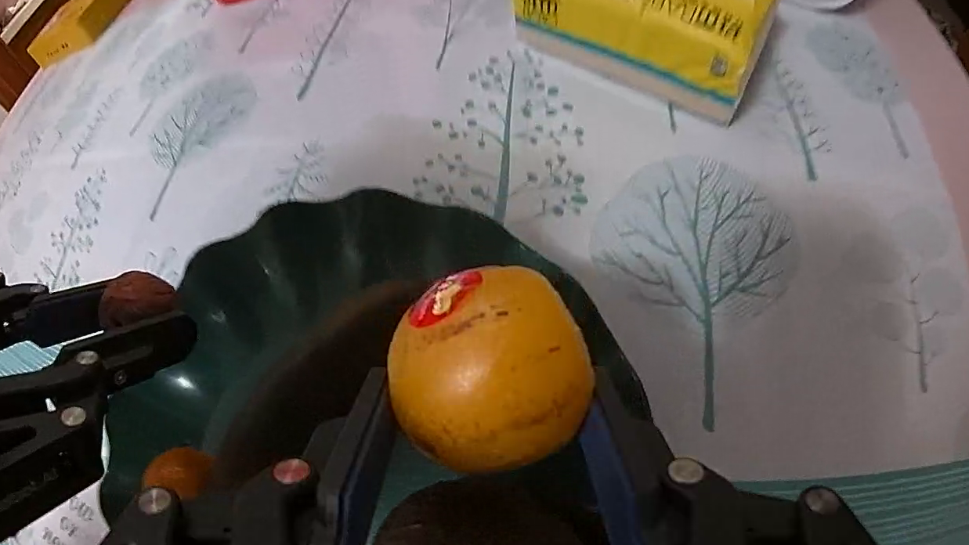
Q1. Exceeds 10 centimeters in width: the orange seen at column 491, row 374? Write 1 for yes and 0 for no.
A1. 0

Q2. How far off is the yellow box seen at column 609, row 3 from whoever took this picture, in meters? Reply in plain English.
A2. From where the picture was taken, the yellow box seen at column 609, row 3 is about 0.206 meters away.

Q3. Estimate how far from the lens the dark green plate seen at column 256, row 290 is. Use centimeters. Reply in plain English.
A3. Looking through the camera, the dark green plate seen at column 256, row 290 is about 19.9 centimeters away.

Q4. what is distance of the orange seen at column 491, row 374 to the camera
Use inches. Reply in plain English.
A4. Seen from the camera, the orange seen at column 491, row 374 lies at a depth of 3.7 inches.

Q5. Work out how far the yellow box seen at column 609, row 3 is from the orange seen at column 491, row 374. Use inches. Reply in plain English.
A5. As the crow flies, the yellow box seen at column 609, row 3 to the orange seen at column 491, row 374 is 7.7 inches.

